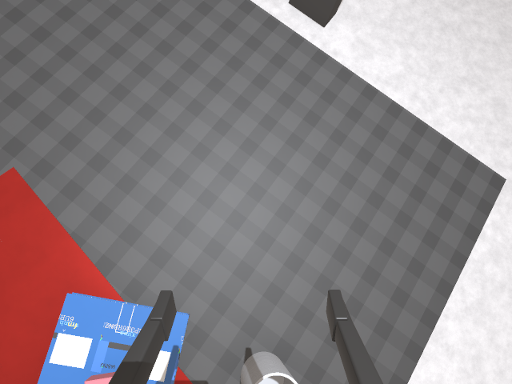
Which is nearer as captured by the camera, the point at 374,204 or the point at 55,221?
the point at 55,221

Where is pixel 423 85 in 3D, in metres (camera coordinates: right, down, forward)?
(0.907, -0.581, 1.727)

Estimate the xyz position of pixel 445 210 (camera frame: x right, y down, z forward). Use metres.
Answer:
(0.335, 0.033, 0.560)

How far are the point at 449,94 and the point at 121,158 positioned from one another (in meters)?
1.833

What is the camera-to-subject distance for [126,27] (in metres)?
0.569

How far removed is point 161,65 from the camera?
55.9 centimetres

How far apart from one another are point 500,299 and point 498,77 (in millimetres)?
1223

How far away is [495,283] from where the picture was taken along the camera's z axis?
4.929 ft

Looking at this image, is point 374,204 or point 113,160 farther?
point 374,204

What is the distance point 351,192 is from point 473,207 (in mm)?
228

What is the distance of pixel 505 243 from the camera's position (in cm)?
156.1

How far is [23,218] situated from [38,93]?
208 mm

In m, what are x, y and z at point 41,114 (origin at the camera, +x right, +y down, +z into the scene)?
(-0.346, -0.124, 0.511)

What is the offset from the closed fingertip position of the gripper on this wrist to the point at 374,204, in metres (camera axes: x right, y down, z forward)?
(0.207, -0.033, 0.387)

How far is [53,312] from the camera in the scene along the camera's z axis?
44.4 cm

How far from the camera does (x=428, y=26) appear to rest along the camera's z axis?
1832 mm

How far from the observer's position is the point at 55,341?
1.381ft

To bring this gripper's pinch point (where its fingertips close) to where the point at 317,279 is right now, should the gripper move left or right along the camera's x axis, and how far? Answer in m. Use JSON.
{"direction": "right", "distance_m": 0.100}

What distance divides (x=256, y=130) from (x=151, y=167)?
18.6cm

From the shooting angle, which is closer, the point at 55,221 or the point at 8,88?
the point at 55,221

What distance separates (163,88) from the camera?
21.61 inches

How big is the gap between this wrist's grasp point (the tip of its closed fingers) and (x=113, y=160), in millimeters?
429

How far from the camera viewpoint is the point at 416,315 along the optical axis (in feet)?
1.668

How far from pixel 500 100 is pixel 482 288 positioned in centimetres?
103.9
